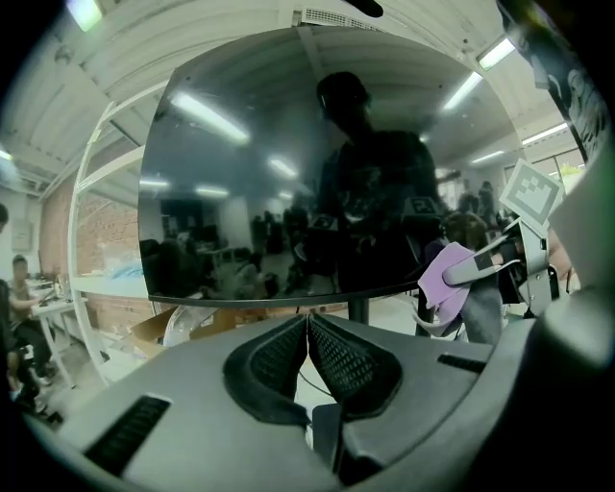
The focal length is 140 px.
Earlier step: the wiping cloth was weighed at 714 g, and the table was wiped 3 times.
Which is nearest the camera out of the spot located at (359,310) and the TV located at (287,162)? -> the TV
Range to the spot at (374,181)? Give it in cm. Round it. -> 19 cm
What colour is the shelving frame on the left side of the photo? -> The shelving frame is white.
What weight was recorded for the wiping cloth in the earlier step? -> The wiping cloth was recorded at 714 g.
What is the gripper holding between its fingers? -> The gripper isn't holding anything; nothing is between its fingers.
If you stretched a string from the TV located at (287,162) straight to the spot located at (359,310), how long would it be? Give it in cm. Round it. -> 34 cm
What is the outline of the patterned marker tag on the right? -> Roughly square
